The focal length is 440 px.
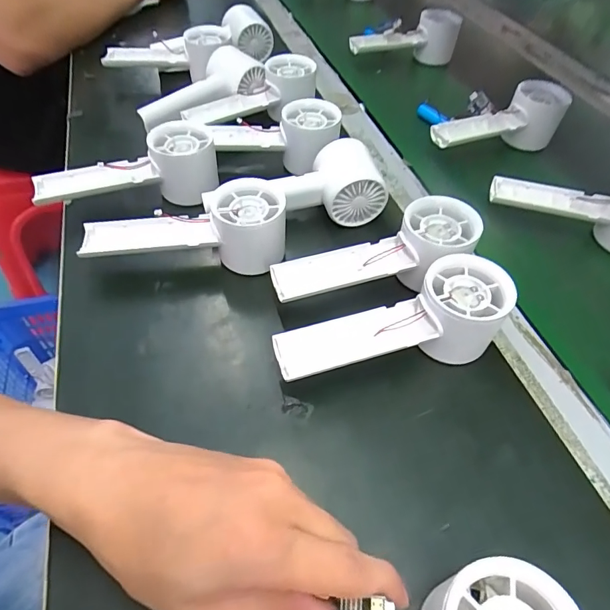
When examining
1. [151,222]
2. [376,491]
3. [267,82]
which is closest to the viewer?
[376,491]

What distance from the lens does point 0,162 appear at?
85.8 cm

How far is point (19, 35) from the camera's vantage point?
1.818ft

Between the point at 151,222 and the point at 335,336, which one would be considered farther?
the point at 151,222

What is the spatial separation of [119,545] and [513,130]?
1.700ft

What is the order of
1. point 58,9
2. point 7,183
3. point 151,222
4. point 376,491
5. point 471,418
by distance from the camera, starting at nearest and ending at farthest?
point 376,491 < point 471,418 < point 151,222 < point 58,9 < point 7,183

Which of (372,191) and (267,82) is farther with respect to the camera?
(267,82)

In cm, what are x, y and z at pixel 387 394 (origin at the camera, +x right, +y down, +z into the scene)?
(5.6, 6.1, 29.8)

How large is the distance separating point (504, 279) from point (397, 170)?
0.21 metres

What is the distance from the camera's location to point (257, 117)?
486mm

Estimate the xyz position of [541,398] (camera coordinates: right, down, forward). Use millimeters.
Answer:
(161, 64, 299)

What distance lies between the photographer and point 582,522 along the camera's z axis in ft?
0.82

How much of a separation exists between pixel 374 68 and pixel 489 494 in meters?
0.58

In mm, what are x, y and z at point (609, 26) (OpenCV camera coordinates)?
(888, -814, 1278)

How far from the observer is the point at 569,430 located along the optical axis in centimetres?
28.5

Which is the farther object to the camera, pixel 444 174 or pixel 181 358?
pixel 444 174

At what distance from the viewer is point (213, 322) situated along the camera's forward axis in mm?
329

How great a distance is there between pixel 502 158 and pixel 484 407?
0.34 metres

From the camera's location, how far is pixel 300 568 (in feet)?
0.54

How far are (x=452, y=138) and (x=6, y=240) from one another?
3.304ft

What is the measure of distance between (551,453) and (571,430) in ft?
0.08

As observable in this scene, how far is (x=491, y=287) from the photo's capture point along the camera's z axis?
0.965 feet

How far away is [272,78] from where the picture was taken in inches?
18.95
